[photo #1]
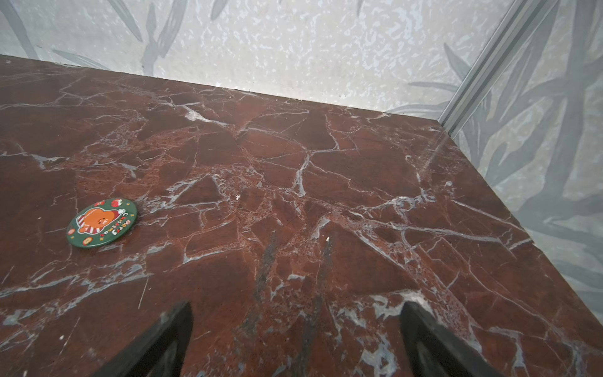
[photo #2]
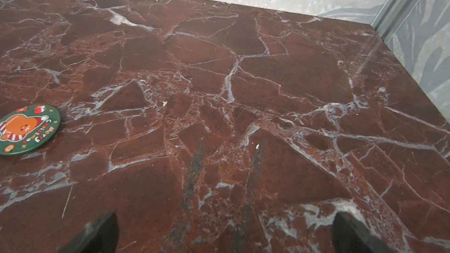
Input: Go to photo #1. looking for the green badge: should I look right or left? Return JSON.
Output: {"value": "left"}
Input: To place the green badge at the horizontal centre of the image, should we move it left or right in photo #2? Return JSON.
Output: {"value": "right"}
